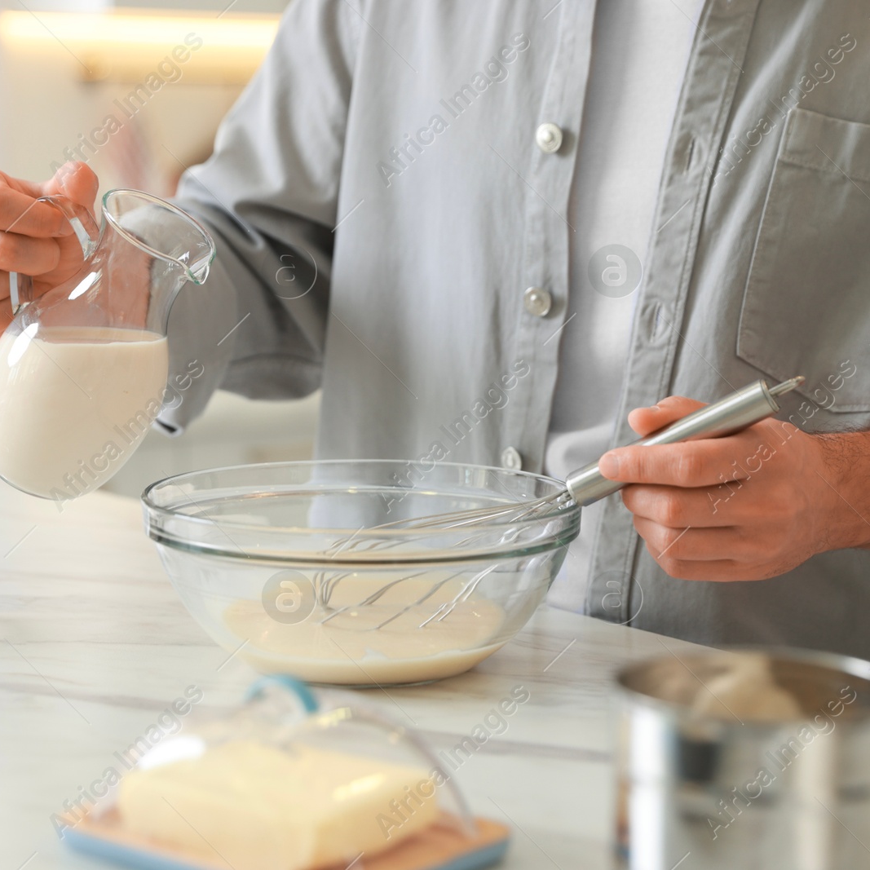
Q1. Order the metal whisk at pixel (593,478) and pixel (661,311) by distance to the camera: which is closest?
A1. The metal whisk at pixel (593,478)

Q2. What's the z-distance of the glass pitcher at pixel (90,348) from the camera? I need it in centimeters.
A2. 86.6 cm

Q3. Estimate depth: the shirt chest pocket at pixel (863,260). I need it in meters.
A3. 1.031 m

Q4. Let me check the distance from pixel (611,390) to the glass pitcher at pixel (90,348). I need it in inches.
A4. 14.1 in

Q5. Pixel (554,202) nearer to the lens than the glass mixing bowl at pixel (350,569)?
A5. No

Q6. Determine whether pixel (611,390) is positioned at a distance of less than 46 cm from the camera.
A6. No

